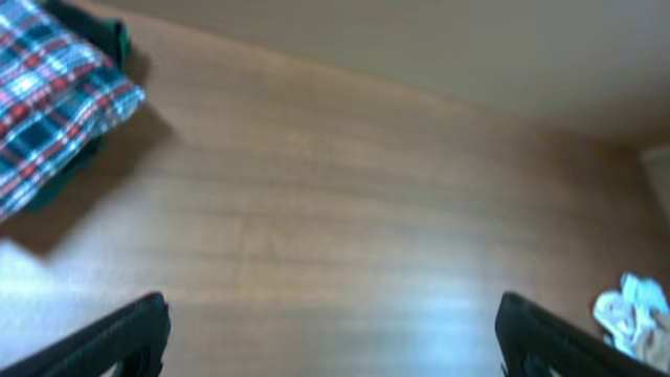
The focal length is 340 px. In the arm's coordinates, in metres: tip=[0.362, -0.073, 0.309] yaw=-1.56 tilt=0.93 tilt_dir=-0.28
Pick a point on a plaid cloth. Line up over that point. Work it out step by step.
Plaid cloth: pixel (68, 97)
Where the gripper would land: (229, 331)
Offset right in the image ~ -0.184 m
Offset up in the image ~ 0.202 m
Image right, in the arm's axes = (cos(yaw), sin(yaw)) = (cos(-1.56), sin(-1.56)) = (0.011, -1.000)
Image up, in the arm's axes = (-sin(yaw), cos(yaw)) = (1.000, 0.011)
Move = offset right * image right + offset up * image up = -0.184 * (0.011, -1.000) + 0.202 * (1.000, 0.011) = (0.200, 0.186) m
Goal = tip + move = (0.362, -0.073) + (0.200, 0.186) = (0.562, 0.113) m
Distance to move = sqrt(0.200**2 + 0.186**2) = 0.273 m
Already lined up (within 0.02 m)? 0.273 >= 0.02, so no
